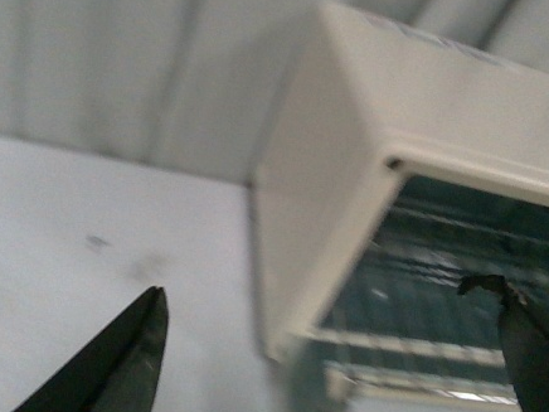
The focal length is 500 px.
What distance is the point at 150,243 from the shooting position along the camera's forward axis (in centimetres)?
41.1

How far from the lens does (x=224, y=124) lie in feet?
1.491

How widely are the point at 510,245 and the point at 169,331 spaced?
31.9 centimetres

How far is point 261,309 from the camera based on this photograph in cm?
39.6

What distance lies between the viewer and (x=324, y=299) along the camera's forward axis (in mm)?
312

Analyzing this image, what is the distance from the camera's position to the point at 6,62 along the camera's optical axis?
0.407 meters

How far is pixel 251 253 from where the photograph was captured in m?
0.443

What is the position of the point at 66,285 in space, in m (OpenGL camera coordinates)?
(-0.147, -0.056, -0.356)

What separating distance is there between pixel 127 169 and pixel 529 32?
0.366 m

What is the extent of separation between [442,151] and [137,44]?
0.269 metres

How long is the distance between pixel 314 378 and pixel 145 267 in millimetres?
161

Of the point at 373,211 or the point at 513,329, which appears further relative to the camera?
the point at 373,211

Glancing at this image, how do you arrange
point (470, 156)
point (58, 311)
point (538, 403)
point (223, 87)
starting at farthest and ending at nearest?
point (223, 87), point (58, 311), point (470, 156), point (538, 403)

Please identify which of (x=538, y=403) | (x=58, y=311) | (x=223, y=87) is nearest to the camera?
(x=538, y=403)

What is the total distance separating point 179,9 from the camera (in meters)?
0.378

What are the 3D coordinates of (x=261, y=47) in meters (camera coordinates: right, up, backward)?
(-0.011, 0.128, -0.402)

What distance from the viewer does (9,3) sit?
14.67 inches

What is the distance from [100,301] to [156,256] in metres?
0.062

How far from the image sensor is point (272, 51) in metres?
0.404

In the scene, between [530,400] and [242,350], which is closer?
[530,400]

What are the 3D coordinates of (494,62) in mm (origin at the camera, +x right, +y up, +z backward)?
(168, 110, -378)

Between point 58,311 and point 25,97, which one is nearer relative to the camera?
point 58,311

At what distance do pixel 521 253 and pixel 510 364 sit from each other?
414mm
